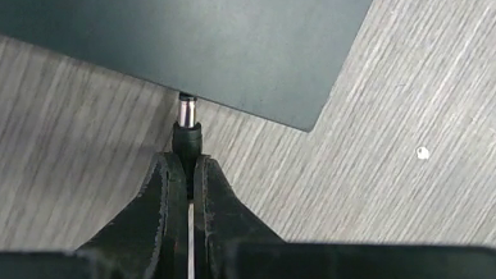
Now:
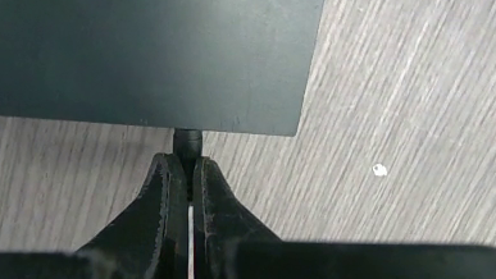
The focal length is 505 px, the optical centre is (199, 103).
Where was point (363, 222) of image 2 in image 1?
[399, 205]
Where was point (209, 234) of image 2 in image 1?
on the gripper
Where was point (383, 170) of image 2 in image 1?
[426, 154]
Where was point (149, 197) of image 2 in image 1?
on the gripper
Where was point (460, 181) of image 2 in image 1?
[493, 172]
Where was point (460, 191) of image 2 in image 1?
[492, 183]
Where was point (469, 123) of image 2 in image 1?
out of view
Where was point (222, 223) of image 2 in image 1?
on the gripper
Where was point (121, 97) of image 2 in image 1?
moved
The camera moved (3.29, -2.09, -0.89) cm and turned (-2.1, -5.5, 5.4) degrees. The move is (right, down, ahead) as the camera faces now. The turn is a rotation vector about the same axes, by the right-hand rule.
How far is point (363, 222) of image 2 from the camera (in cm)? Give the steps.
Match in image 1: (399, 205)
Lens distortion: small
Corrected for the turn = (399, 205) rotated by (2.1, 5.5, -5.4) degrees = (464, 168)
Shift in x = 464 − 363 = 101 px
Pixels from centre = 464 − 199 = 265 px
Depth = (focal length × move right − pixels from centre × move ahead) ÷ shift = (505 × 3.29 − 265 × (-0.89)) ÷ 101 = (1661.45 − (-235.85)) ÷ 101 = 1897.3 ÷ 101 = 18.8 cm
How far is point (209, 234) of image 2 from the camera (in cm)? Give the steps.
Match in image 1: it moves with the camera, so can't triangulate
Depth ≈ 8.5 cm
